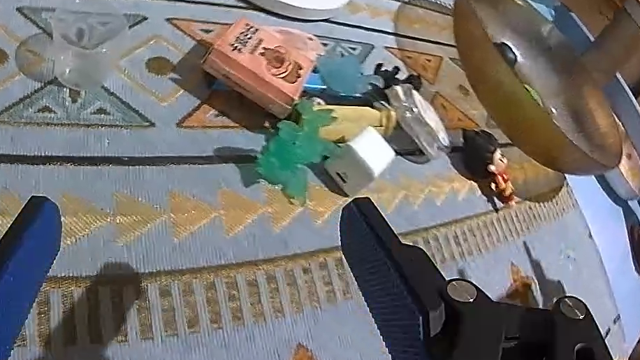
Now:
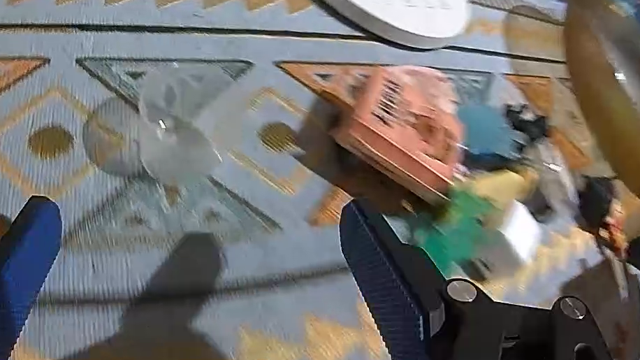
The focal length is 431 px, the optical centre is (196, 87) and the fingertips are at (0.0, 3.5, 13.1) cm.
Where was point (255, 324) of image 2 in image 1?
[128, 190]
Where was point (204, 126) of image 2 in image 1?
[104, 55]
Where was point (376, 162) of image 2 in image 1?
[234, 83]
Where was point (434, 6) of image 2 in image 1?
out of view
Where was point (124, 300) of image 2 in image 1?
[30, 160]
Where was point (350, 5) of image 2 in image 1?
out of view
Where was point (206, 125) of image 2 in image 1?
[105, 54]
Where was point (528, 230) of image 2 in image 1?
[384, 153]
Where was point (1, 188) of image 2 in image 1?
out of view
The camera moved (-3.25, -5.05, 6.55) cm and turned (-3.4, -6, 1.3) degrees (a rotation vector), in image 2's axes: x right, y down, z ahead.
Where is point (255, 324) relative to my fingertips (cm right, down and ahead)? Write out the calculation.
Same point in image 1: (128, 190)
Lens distortion: too large to triangulate
Depth by eye ~ 14.1 cm
Right of the camera ~ 2.2 cm
Down from the camera ~ 8.8 cm
Offset = (right, down, depth) - fingertips = (2.2, 8.8, 14.1) - (0.0, 3.5, 13.1) = (2.2, 5.3, 1.0) cm
Between the fingers? no
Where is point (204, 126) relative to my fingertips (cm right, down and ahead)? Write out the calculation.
Same point in image 1: (104, 55)
Lens distortion: small
With the camera's turn undone = (104, 55) rotated by (3.4, 6, -1.3) degrees = (149, 31)
Disparity in y = 31 - 126 = -95 px
Pixels from centre = 31 - 87 = -56 px
Depth = (focal length * move down - pixels from centre * move ahead) / disparity = (431 * (-5.05) - (-56) * 6.55) / (-95) = (-2176.55 - (-366.8)) / (-95) = -1809.75 / (-95) = 19.1 cm
Right of the camera = (x - centre x) * depth / focal length = (204 - 196) * 19.1 / 431 = 0.4 cm
Down from the camera = (y - centre y) * depth / focal length = (126 - 87) * 19.1 / 431 = 1.7 cm
Offset = (right, down, depth) - fingertips = (0.4, 1.7, 19.1) - (0.0, 3.5, 13.1) = (0.4, -1.8, 6.0) cm
Between the fingers? no
